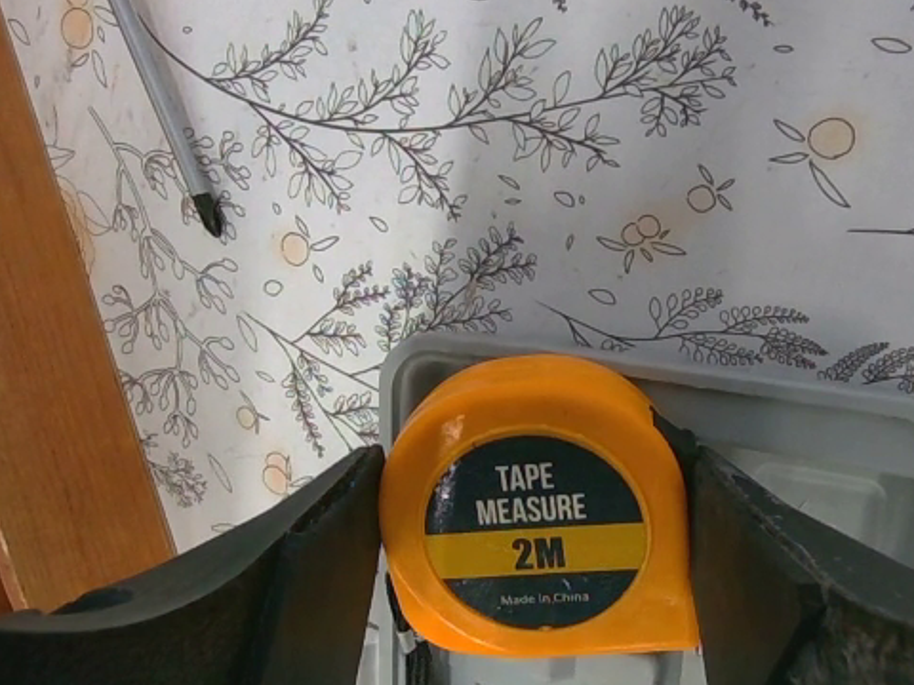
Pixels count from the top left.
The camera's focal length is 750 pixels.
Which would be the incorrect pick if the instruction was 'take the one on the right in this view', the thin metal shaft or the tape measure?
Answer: The thin metal shaft
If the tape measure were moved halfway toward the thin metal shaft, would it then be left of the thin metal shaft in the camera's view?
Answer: No
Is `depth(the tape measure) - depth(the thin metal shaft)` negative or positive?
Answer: Negative
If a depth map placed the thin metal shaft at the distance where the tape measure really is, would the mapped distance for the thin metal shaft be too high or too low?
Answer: Too low
